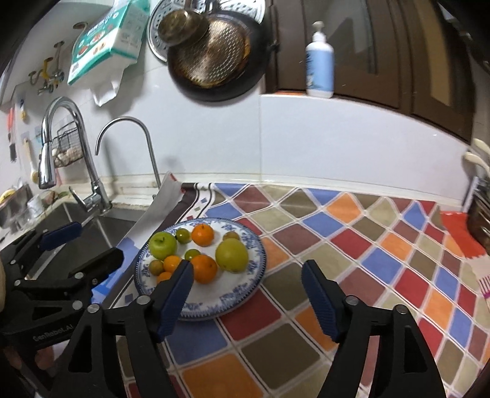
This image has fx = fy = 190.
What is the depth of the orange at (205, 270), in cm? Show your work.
True size ≈ 4.1 cm
Edges: (201, 254), (208, 283)
Size in the image = √((208 − 201)² + (283 − 254)²) = 30 px
Depth = focal length × true size / size in the image = 190 × 4.1 / 30 = 26.0 cm
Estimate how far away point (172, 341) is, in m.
0.179
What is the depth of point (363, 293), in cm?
22.3
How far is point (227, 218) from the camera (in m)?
0.402
